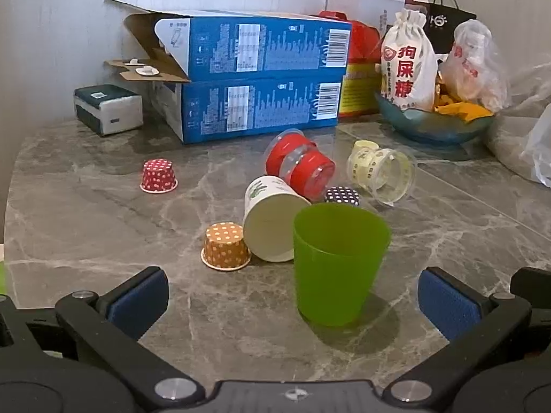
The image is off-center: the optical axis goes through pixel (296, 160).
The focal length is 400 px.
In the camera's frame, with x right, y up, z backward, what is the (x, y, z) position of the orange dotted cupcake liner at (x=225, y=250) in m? (-0.061, -0.067, -0.362)
